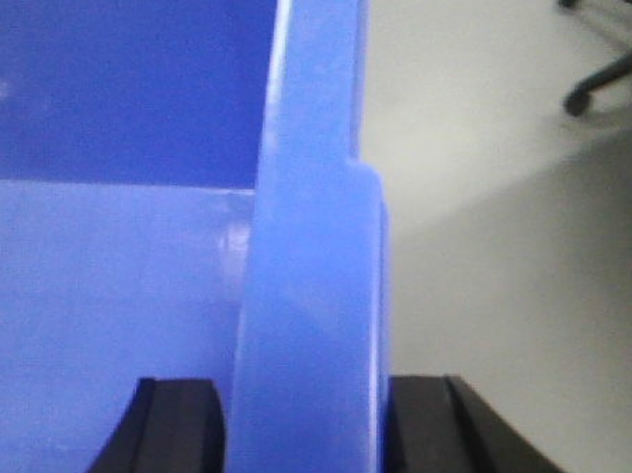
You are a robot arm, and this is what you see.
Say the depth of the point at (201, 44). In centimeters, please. 24.4 cm or so.
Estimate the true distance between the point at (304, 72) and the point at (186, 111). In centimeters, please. That's roughly 14.5 cm.
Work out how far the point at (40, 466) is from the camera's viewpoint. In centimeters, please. The camera is 25.9 cm from the point at (40, 466).
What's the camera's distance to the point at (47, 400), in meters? Close to 0.271 m.
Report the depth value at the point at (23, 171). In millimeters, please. 314 mm, roughly.
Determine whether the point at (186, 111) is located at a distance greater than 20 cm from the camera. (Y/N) Y
